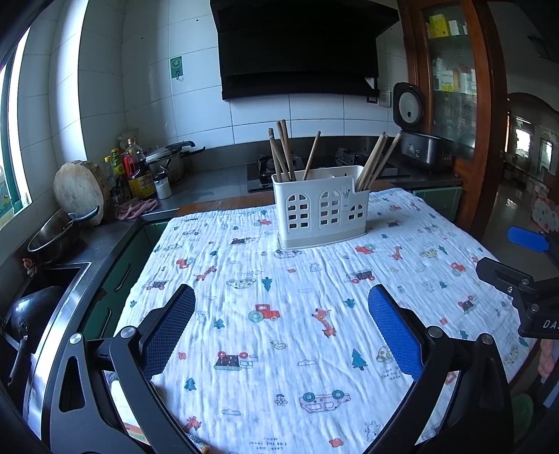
Input: What's the as-the-crow-flies distance from the spot at pixel (284, 136) to the patterned tablecloth at (280, 297)? I need it in centimetres. Answer in a sentence.
Output: The segment joining the spot at pixel (284, 136) and the patterned tablecloth at (280, 297) has a length of 25.7 cm.
Input: depth check: the patterned tablecloth at (280, 297) vs the spot at pixel (232, 364), which is farther
Answer in a sentence.
Output: Out of the patterned tablecloth at (280, 297) and the spot at pixel (232, 364), the one further from the camera is the patterned tablecloth at (280, 297).
Input: Can you tell how far the spot at pixel (143, 192) is from the camera? I need it in centimetres. Answer in a sentence.
Output: The range from the camera to the spot at pixel (143, 192) is 79.1 cm.
Input: Which is farther out, the spot at pixel (138, 143) or the spot at pixel (349, 267)? Answer in a sentence.
Output: From the camera's viewpoint, the farther of the spot at pixel (138, 143) and the spot at pixel (349, 267) is the spot at pixel (138, 143).
